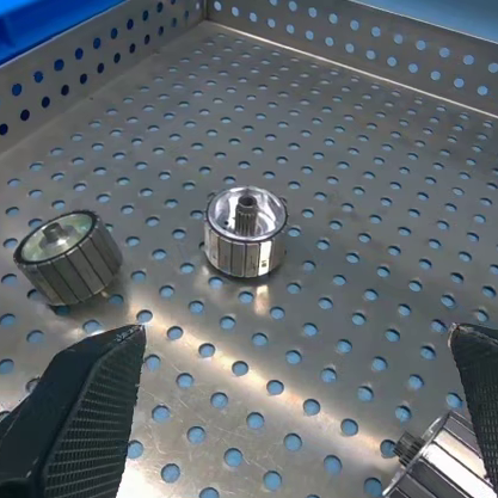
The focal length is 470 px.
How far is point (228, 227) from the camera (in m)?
0.218
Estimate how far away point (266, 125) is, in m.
0.303
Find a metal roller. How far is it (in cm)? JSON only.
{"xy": [71, 257], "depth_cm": 19.0}
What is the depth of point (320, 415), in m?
0.189
